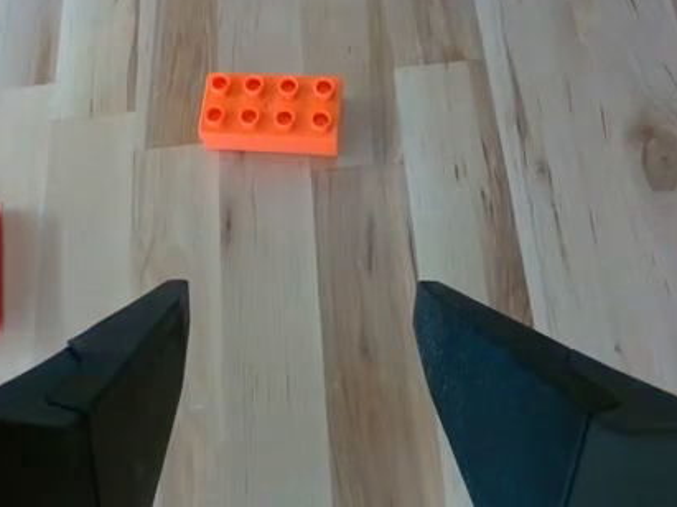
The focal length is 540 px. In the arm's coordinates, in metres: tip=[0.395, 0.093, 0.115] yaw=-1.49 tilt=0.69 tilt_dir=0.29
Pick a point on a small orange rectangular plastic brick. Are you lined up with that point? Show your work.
Small orange rectangular plastic brick: at (267, 112)
Where the gripper would land if lowered straight down: (338, 353)
Gap right in the image ≈ -0.027 m
Gap up in the image ≈ 0.105 m
Image right, in the arm's axes = (cos(yaw), sin(yaw)) = (cos(-1.49), sin(-1.49)) = (0.081, -0.997)
Image up, in the arm's axes = (-sin(yaw), cos(yaw)) = (0.997, 0.081)
Move = gap right × image right + gap up × image up = -0.027 × (0.081, -0.997) + 0.105 × (0.997, 0.081) = (0.102, 0.035) m
Goal = tip + move = (0.395, 0.093) + (0.102, 0.035) = (0.497, 0.128) m
Length of the move = √(0.102² + 0.035²) = 0.108 m
Lined up (within 0.02 m)? 0.108 ≥ 0.02, so no
